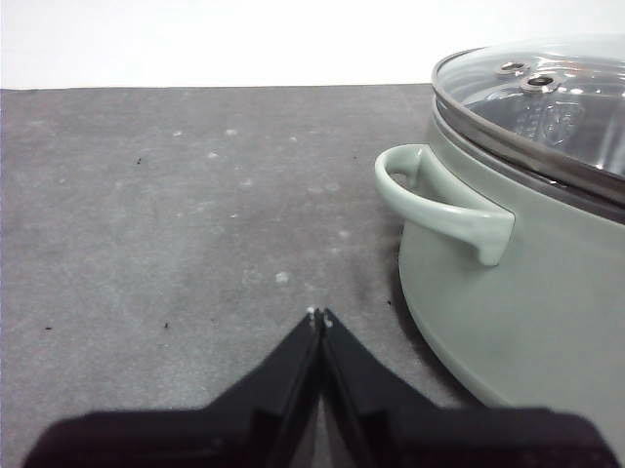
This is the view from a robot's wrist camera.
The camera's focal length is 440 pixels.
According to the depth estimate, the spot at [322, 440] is 22 cm from the camera.
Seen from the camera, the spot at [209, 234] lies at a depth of 37 cm.
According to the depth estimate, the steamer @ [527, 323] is 18 cm from the camera.
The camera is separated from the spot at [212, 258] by 35 cm.
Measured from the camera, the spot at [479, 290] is 19 cm away.
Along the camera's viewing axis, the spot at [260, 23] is 68 cm out.
